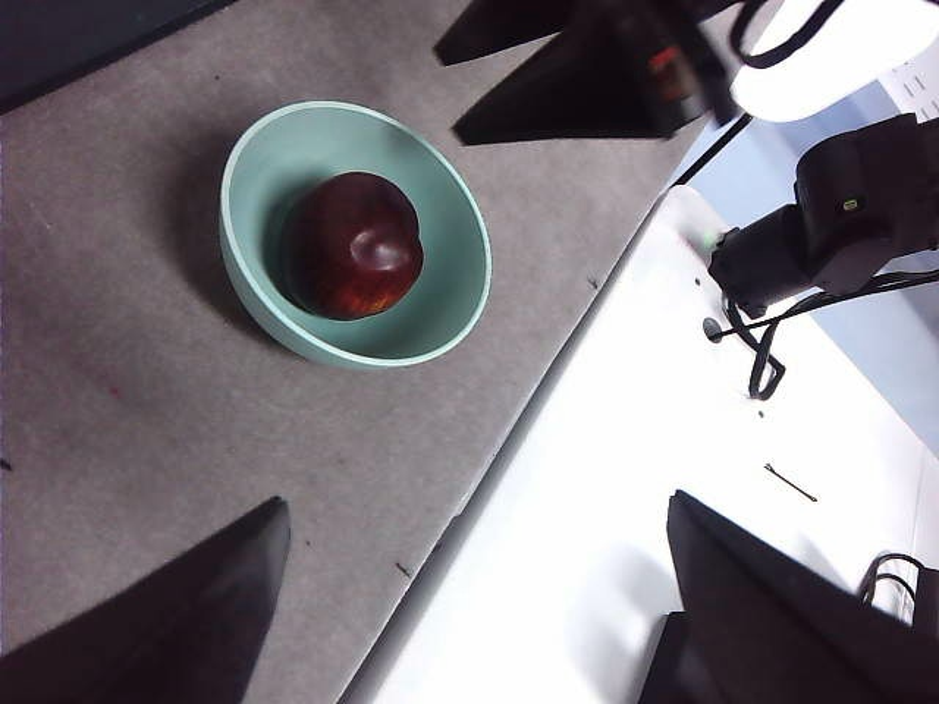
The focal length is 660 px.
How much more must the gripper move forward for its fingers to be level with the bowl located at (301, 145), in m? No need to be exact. Still 0.21 metres.
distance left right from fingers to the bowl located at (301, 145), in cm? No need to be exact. Something like 8 centimetres left.
